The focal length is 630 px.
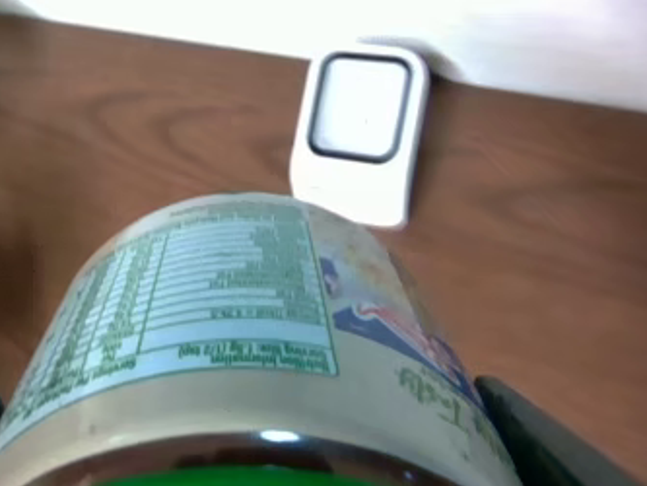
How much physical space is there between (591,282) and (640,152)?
0.381 ft

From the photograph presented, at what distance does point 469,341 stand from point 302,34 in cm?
30.7

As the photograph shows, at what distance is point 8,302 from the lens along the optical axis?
0.554 metres

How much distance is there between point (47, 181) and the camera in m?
0.603

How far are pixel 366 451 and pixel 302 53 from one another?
583 mm

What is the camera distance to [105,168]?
599 millimetres

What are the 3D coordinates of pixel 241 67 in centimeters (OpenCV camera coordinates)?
(-8.2, -17.7, 62.1)

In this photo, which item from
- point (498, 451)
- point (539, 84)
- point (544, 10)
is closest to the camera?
point (498, 451)

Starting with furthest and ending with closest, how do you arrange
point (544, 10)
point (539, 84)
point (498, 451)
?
point (539, 84) > point (544, 10) > point (498, 451)

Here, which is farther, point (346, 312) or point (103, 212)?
point (103, 212)

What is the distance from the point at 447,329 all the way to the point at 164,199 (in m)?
0.273

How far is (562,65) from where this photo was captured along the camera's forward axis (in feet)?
1.685

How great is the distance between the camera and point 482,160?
541 millimetres

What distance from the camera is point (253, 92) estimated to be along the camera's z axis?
1.989ft

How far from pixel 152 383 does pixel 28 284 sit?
1.822 ft

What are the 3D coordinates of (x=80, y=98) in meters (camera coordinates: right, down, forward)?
(-0.261, -0.156, 0.641)

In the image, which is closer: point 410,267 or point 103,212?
point 410,267

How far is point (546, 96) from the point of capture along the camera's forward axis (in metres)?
0.555

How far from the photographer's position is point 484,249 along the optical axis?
511mm

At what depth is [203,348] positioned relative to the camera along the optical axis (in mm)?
72

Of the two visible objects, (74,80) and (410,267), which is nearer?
(410,267)

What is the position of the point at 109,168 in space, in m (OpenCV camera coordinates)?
(-0.211, -0.074, 0.598)

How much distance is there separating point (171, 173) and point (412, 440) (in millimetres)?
544
